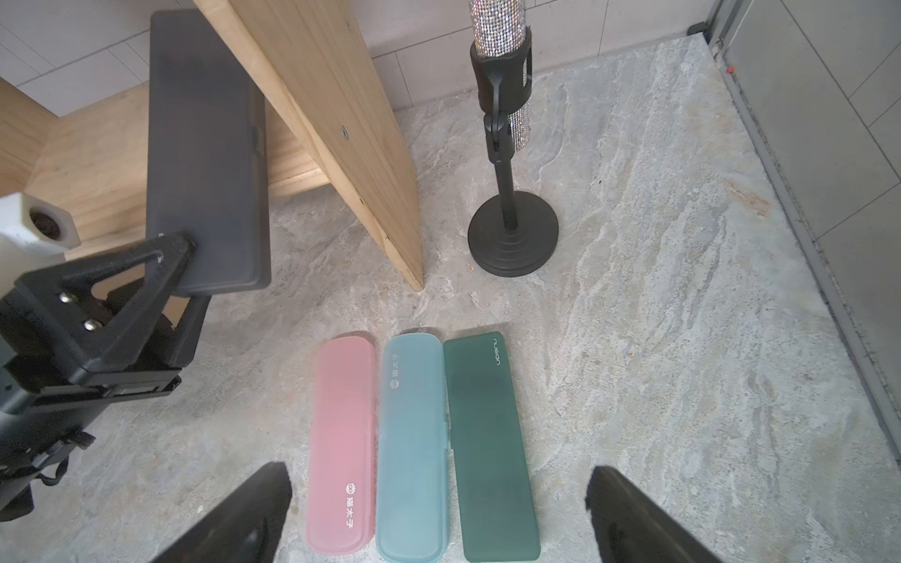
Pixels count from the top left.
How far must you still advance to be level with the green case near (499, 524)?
Approximately 115 mm

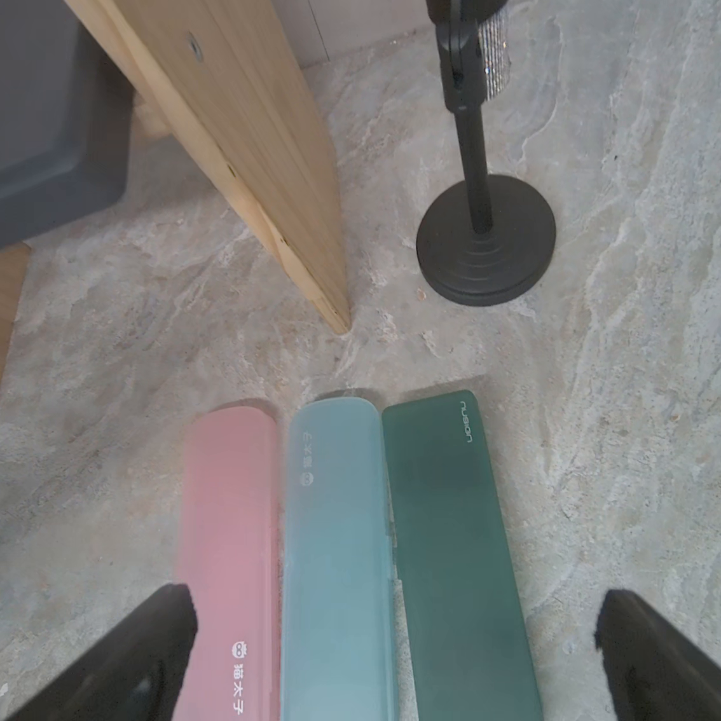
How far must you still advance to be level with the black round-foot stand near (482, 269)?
Approximately 271 mm

